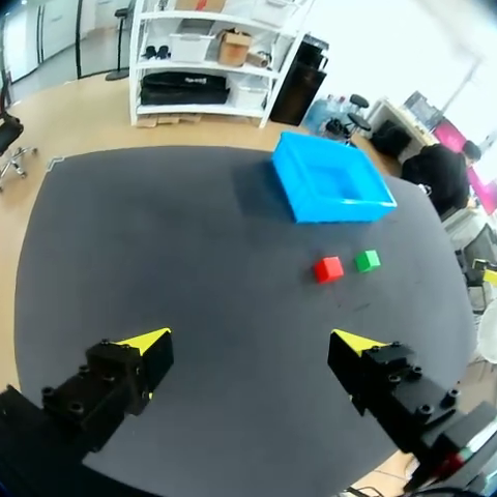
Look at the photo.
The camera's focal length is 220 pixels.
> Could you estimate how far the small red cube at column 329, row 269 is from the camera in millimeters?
298
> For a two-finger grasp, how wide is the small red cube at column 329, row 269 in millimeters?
44
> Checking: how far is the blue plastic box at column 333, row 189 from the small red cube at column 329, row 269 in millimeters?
210
